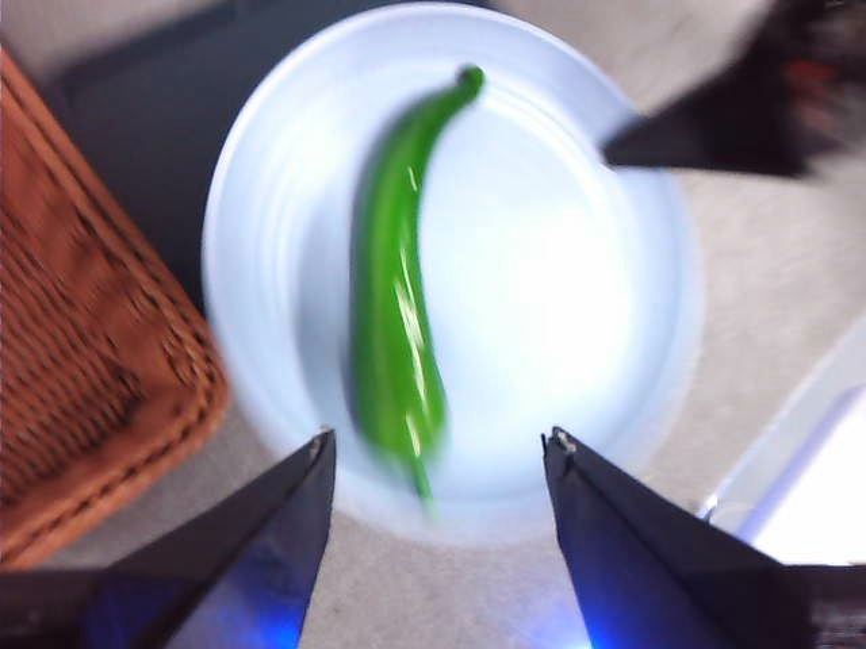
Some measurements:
If I wanted my jaws lined up with the plate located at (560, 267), how far would I slide sideways? Answer: 0.059 m to the right.
how far r the fingers from the wicker basket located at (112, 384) Answer: Around 0.223 m.
Tell me whether the jaws would still fall short of the plate once pushed 0.08 m along their axis. (Y/N) Answer: Y.
